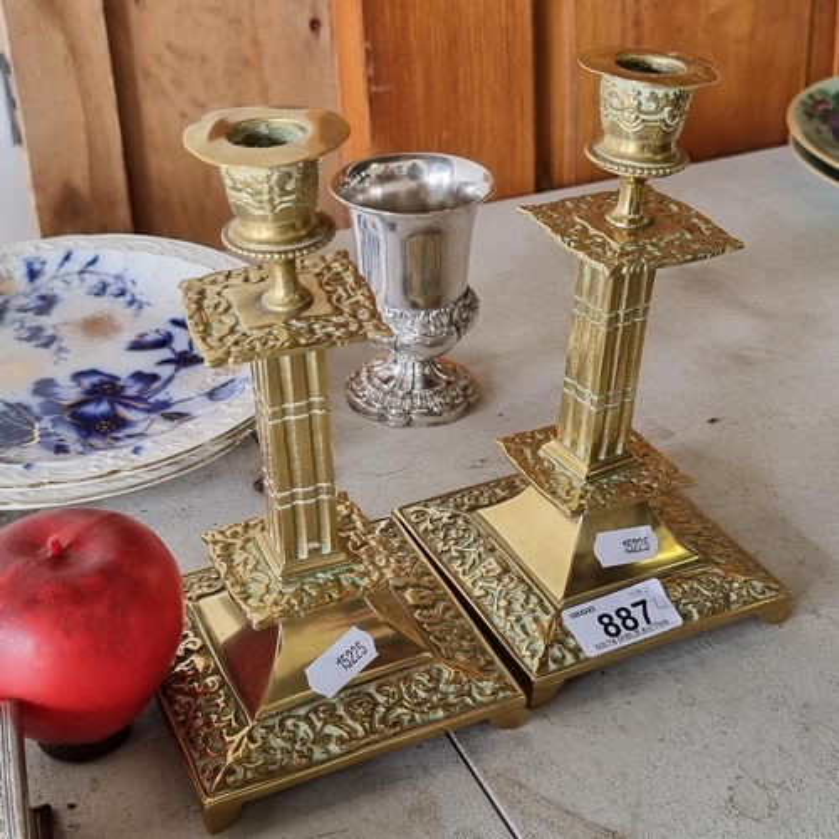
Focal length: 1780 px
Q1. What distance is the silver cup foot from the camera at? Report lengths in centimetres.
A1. 77.0

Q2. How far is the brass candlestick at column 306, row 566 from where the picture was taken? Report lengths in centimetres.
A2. 59.3

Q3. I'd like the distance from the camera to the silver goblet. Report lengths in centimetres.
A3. 72.1

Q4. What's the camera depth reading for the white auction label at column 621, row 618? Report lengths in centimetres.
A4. 63.7

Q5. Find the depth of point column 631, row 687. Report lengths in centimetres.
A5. 63.3

